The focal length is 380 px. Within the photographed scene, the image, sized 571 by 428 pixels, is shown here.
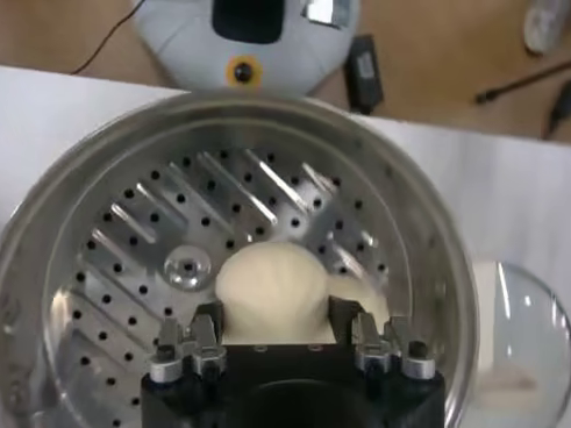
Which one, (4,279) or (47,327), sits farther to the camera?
(47,327)

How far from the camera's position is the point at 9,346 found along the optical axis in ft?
0.712

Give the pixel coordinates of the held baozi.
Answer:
(270,289)

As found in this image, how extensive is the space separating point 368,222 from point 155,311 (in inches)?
6.94

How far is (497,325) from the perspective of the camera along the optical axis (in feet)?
1.639

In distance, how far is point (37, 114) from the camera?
0.386m

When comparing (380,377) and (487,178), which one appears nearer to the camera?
(380,377)

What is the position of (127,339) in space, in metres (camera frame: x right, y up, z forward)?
(-0.118, -0.093, 0.276)

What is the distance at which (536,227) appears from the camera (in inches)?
19.83

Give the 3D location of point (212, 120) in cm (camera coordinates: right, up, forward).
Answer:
(-5.2, 6.6, 27.0)

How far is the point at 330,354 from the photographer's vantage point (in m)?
0.160

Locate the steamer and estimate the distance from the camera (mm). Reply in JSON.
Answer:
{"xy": [37, 268], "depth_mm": 239}

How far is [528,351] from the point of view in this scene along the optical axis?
0.510 meters

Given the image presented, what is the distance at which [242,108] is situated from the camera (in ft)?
0.754

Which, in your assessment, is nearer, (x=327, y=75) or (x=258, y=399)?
(x=258, y=399)

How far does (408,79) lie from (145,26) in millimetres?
818

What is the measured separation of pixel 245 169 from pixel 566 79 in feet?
4.973

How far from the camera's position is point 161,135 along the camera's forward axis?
265mm

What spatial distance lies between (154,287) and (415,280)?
200mm
